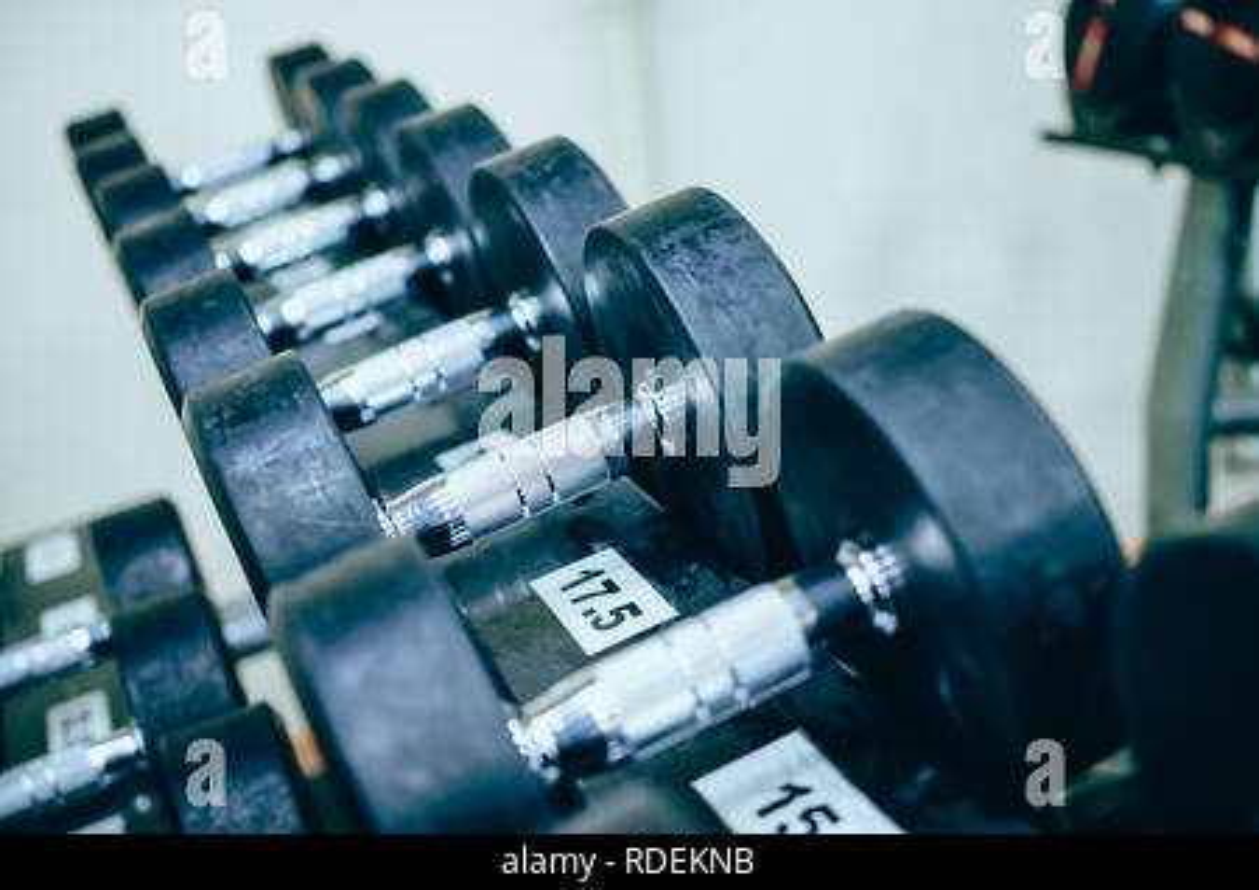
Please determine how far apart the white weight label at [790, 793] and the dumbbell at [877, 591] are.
7.7 cm
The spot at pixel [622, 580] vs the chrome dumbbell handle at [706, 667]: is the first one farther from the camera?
yes
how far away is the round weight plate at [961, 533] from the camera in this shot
54.3 cm
